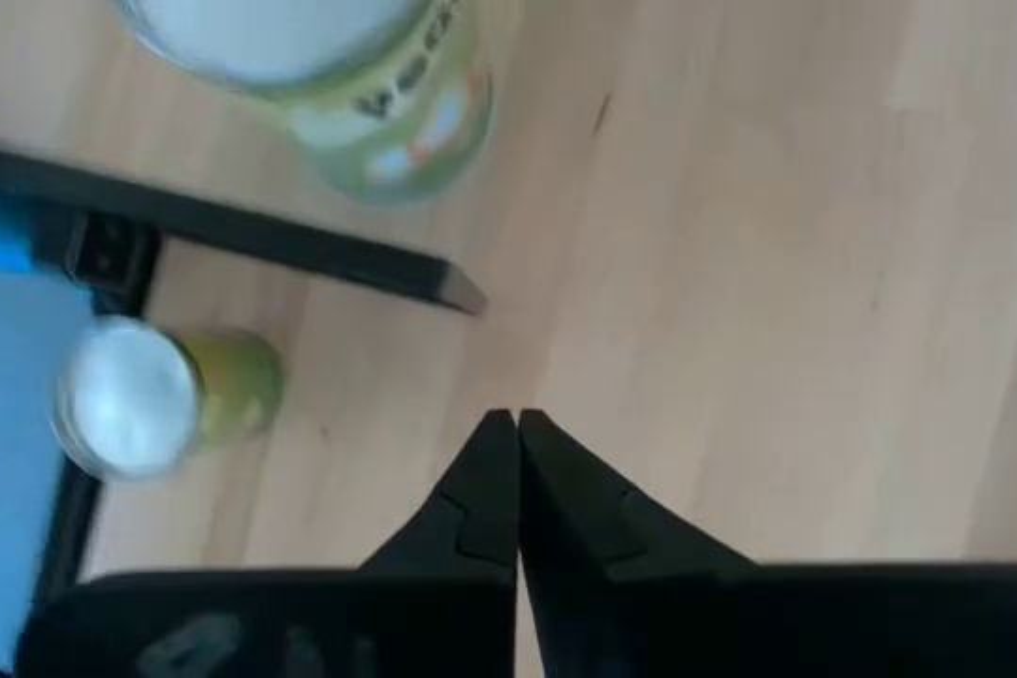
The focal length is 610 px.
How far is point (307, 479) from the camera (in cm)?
35.3
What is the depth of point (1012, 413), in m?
0.310
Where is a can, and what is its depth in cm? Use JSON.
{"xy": [168, 392], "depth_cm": 25.9}
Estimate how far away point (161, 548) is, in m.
0.365
